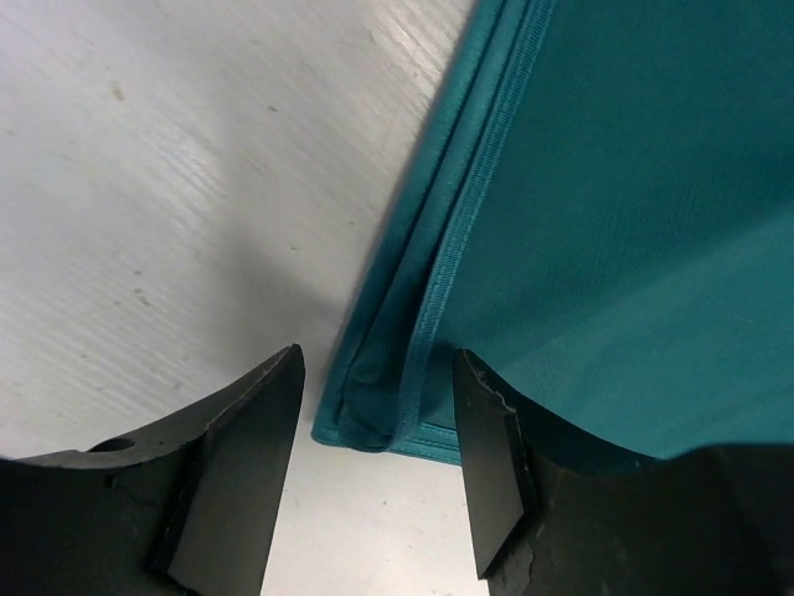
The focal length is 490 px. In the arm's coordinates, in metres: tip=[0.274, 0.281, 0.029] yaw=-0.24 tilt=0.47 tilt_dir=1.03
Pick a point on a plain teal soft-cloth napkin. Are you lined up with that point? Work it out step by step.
Plain teal soft-cloth napkin: pixel (591, 230)
Spot straight below the gripper: (373, 344)
Error right in the picture: about 0.071 m
Error up in the picture: about 0.036 m
Picture right, in the arm's axes = (cos(yaw), sin(yaw)) = (cos(-0.24), sin(-0.24)) = (0.971, -0.238)
Picture up, in the arm's axes = (-sin(yaw), cos(yaw)) = (0.238, 0.971)
Move = error right * picture right + error up * picture up = 0.071 * (0.971, -0.238) + 0.036 * (0.238, 0.971) = (0.078, 0.018) m
Target = tip + move = (0.274, 0.281) + (0.078, 0.018) = (0.352, 0.299) m
Length of the move = sqrt(0.078^2 + 0.018^2) = 0.080 m
Lined up (within 0.02 m)? 0.080 >= 0.02, so no
